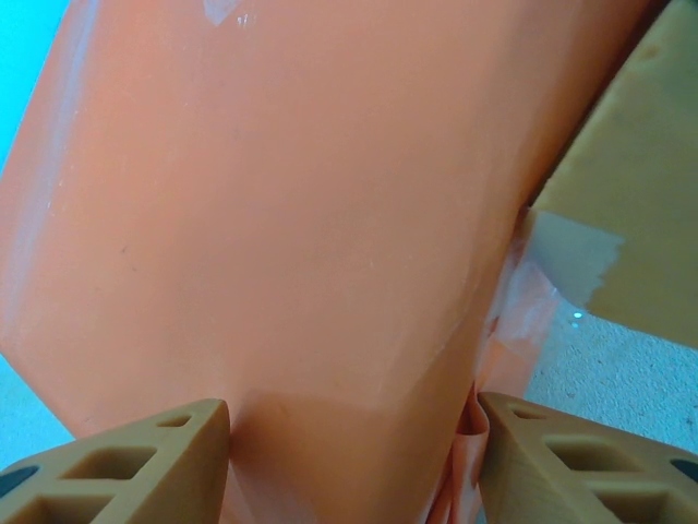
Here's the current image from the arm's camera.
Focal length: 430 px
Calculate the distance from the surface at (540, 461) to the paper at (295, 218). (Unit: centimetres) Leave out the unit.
6.0
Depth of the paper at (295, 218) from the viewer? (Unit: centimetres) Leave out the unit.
8.7
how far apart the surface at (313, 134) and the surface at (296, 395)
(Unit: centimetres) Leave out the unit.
5.2
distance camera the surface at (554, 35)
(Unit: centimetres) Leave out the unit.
6.3
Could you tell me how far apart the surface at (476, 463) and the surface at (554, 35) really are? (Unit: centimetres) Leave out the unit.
7.1
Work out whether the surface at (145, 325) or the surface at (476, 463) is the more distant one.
surface at (145, 325)
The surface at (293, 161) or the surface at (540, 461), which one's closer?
surface at (540, 461)
